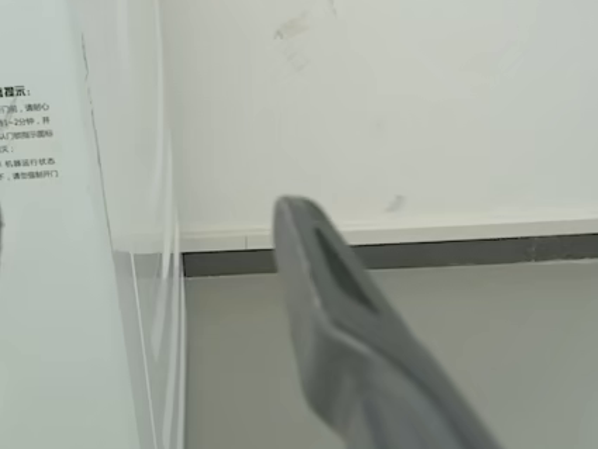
Can you tell me which is farther away, the spot at pixel <373, 376> or the spot at pixel <557, 315>? Answer in a sentence.
=> That's the spot at pixel <557, 315>.
Can you tell me which is farther away, the spot at pixel <65, 109> or the spot at pixel <532, 272>? Answer in a sentence.
=> That's the spot at pixel <532, 272>.
Can you tell me which is farther away, the spot at pixel <311, 52> or the spot at pixel <58, 71>? Answer in a sentence.
=> That's the spot at pixel <311, 52>.
How far apart are the spot at pixel <557, 315> and the spot at pixel <58, 71> in real space, point to point? Answer in a sentence.
=> The distance is about 85.5 cm.
Can you tell how far the spot at pixel <314, 10> is from the camera? Tell me briefly.
=> Roughly 88.9 cm from the viewpoint.
Let me check the distance from the spot at pixel <311, 52> to the spot at pixel <532, 272>. Tell me briefly.
=> Somewhere around 45.0 cm.
